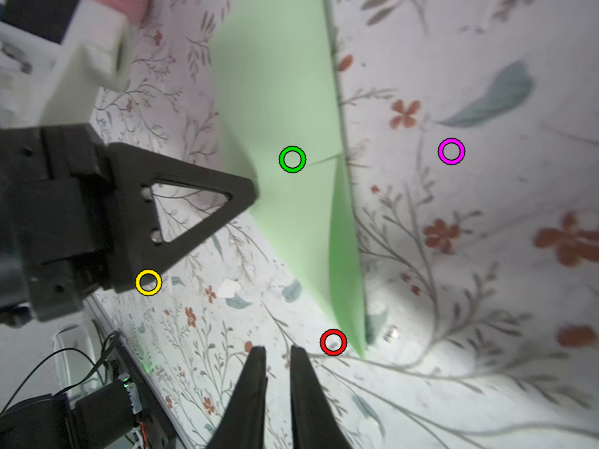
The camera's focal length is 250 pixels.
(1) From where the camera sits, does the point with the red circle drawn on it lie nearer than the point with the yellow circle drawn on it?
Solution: nope
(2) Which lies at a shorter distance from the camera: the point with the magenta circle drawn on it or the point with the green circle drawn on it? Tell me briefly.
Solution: The point with the magenta circle drawn on it.
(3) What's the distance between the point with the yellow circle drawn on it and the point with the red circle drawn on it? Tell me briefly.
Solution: About 102 millimeters apart.
